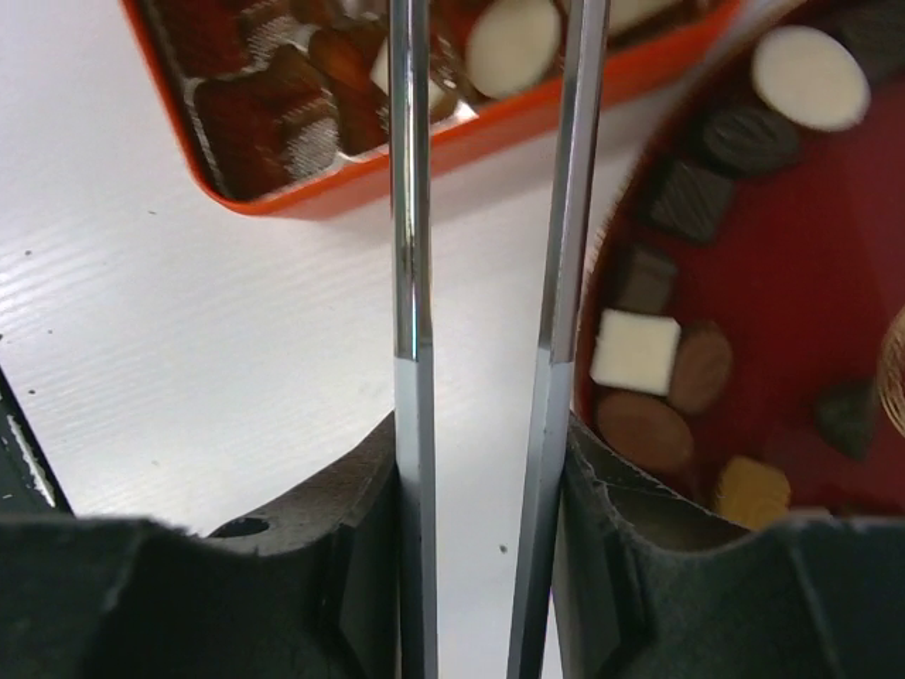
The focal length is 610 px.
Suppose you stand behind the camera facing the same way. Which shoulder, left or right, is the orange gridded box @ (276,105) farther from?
right
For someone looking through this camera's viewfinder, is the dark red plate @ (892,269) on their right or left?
right
